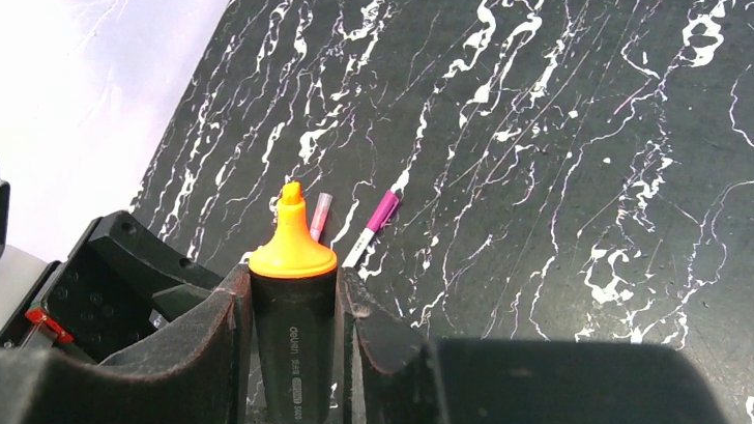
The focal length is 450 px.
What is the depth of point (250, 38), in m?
0.609
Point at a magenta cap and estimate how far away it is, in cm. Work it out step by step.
Position in the image: (390, 200)
Edges: (372, 230), (395, 194)
Span in the image = sqrt((395 - 372)^2 + (230 - 194)^2) = 43 px
Real span: about 4.1 cm
Depth = focal length * real span / span in the image = 450 * 4.1 / 43 = 42.9 cm
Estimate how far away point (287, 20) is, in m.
0.581
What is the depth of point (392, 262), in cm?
41.4
